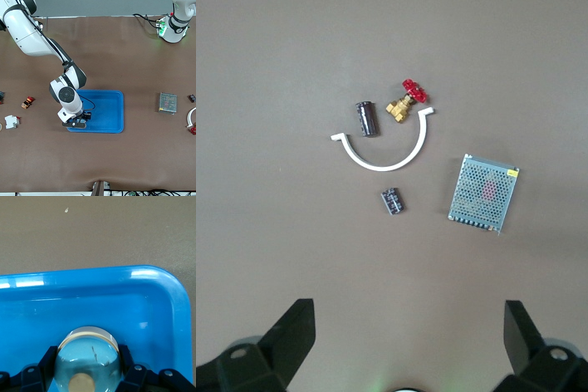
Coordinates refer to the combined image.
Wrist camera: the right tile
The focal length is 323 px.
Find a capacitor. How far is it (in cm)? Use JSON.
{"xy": [367, 118], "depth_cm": 59.0}
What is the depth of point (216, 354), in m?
0.739
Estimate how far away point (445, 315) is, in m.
0.675
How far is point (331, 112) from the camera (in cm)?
62.1
